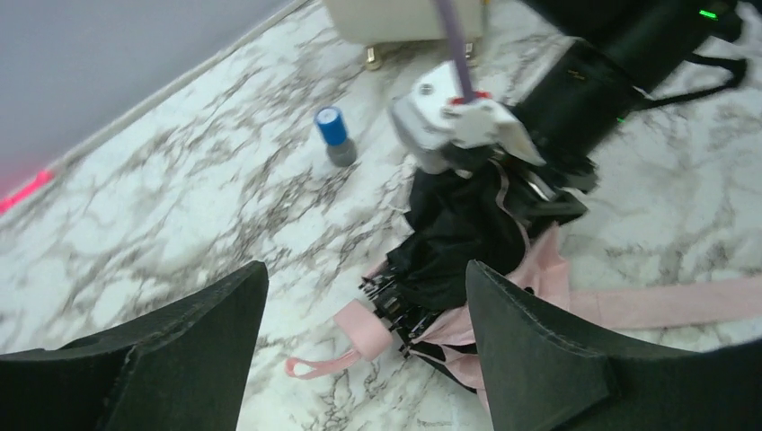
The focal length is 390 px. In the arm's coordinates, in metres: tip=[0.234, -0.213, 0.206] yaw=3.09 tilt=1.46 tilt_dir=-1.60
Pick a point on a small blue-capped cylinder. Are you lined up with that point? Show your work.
Small blue-capped cylinder: at (329, 120)
Going straight down, the gripper lands at: (419, 376)
Offset right in the picture ≈ -0.068 m
Offset up in the picture ≈ 0.228 m
Picture right, in the arm's axes = (cos(yaw), sin(yaw)) = (cos(3.09), sin(3.09)) = (-0.999, 0.052)
Picture up, in the arm's axes = (-sin(yaw), cos(yaw)) = (-0.052, -0.999)
Move = offset right · picture right + offset up · picture up = -0.068 · (-0.999, 0.052) + 0.228 · (-0.052, -0.999) = (0.056, -0.231) m
New position = tip + move = (0.234, -0.213) + (0.056, -0.231) = (0.290, -0.444) m
Distance to move = √(0.056² + (-0.231)²) = 0.238 m
Lined up (within 0.02 m)? 0.238 ≥ 0.02, so no
